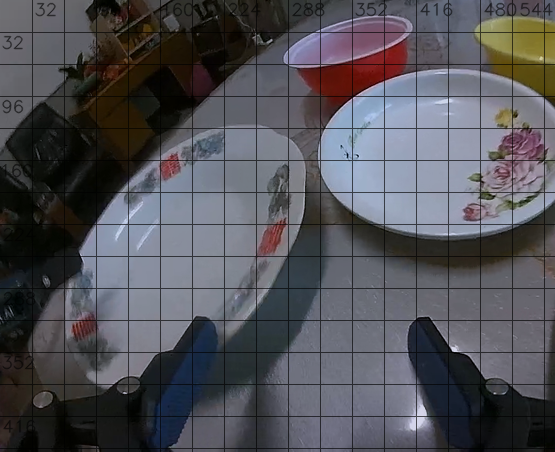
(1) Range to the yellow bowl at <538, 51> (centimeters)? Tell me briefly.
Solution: Approximately 18.7 centimeters.
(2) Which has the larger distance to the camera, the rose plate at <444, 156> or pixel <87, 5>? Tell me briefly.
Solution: Pixel <87, 5> is deeper.
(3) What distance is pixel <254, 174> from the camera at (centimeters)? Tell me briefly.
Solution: It's about 20.5 centimeters away.
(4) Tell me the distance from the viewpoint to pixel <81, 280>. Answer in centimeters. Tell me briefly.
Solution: Pixel <81, 280> sits about 20.4 centimeters away.
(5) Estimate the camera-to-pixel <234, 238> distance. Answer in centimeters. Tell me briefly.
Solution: 20.6 centimeters from the camera.
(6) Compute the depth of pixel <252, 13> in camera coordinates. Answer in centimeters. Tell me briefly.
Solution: About 194.8 centimeters from the camera.
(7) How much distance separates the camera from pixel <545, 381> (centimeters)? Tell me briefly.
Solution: It's 8.2 centimeters away.
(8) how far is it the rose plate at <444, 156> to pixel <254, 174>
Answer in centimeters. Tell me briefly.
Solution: I'd say 11.9 centimeters.
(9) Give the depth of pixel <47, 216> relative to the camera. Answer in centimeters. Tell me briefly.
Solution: It's about 182.0 centimeters away.
